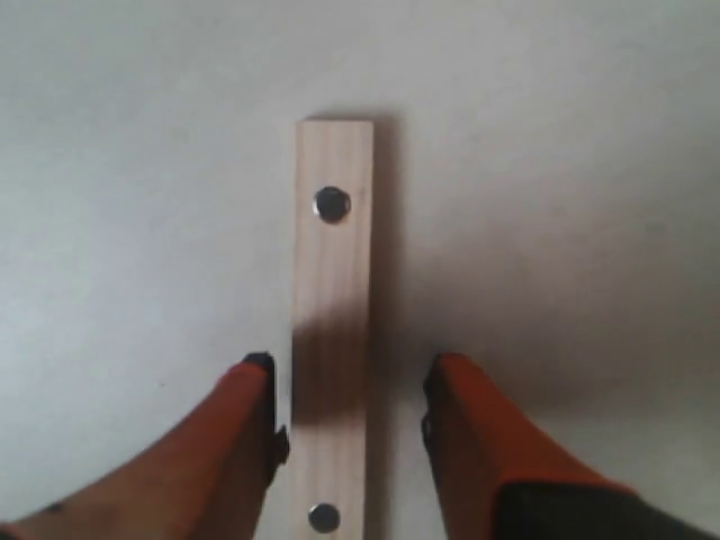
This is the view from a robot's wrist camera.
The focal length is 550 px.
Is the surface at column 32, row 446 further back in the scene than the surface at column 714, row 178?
yes
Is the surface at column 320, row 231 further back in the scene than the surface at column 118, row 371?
no
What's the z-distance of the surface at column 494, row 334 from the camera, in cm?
12.9 centimeters
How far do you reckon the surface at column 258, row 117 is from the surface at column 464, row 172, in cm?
4.8 centimeters
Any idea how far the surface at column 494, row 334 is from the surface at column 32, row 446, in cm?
12.2 centimeters
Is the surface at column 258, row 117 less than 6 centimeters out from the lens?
no
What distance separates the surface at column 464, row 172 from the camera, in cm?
12.4 centimeters
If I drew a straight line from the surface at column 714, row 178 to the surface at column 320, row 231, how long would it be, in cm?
8.5 centimeters
